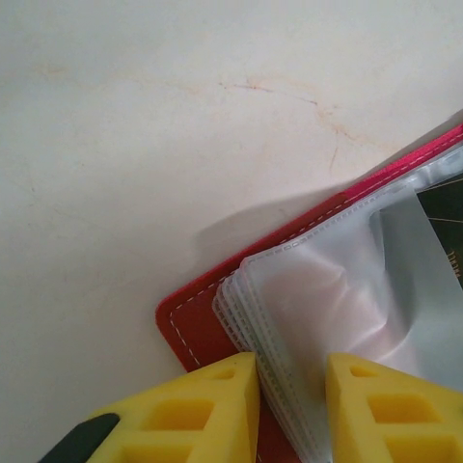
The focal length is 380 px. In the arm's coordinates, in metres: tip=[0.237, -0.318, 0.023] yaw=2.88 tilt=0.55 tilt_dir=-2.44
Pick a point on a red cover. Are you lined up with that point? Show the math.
Red cover: at (186, 320)
Spot straight below the gripper: (293, 372)
Offset right in the image ≈ -0.025 m
Offset up in the image ≈ 0.013 m
Image right, in the arm's axes = (cos(yaw), sin(yaw)) = (cos(2.88), sin(2.88)) = (-0.966, 0.259)
Image up, in the arm's axes = (-sin(yaw), cos(yaw)) = (-0.259, -0.966)
Move = offset right * image right + offset up * image up = -0.025 * (-0.966, 0.259) + 0.013 * (-0.259, -0.966) = (0.021, -0.019) m
Goal = tip + move = (0.237, -0.318) + (0.021, -0.019) = (0.258, -0.337) m
Distance to move = sqrt(0.021^2 + (-0.019)^2) = 0.028 m
Lined up (within 0.02 m)? 0.028 >= 0.02, so no
